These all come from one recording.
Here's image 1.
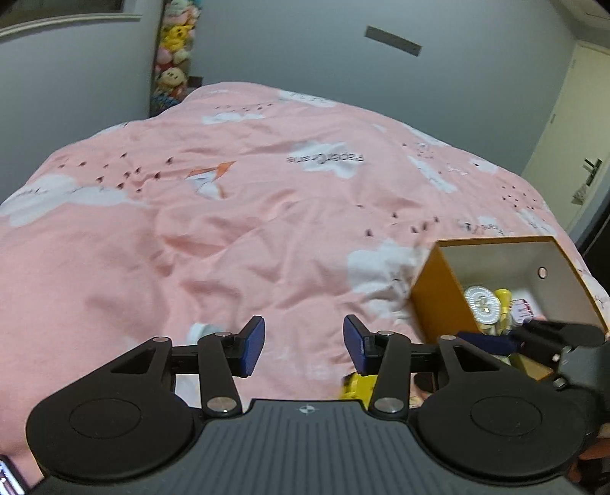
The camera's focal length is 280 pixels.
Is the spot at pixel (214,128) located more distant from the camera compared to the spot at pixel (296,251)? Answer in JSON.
{"estimate": true}

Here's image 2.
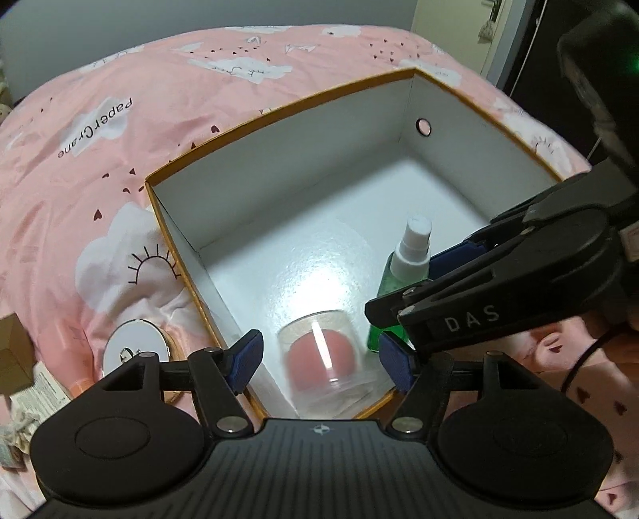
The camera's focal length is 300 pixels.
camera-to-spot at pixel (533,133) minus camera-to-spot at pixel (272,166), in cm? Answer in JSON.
{"estimate_cm": 11.4}

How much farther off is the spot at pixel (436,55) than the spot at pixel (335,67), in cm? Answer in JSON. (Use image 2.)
{"estimate_cm": 14.4}

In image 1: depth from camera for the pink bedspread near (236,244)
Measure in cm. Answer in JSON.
{"estimate_cm": 35.3}

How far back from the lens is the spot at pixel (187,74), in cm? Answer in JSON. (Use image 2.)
{"estimate_cm": 42.0}

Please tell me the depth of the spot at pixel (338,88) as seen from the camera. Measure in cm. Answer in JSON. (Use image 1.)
{"estimate_cm": 182.0}

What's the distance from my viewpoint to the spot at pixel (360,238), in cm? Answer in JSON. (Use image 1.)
{"estimate_cm": 39.6}

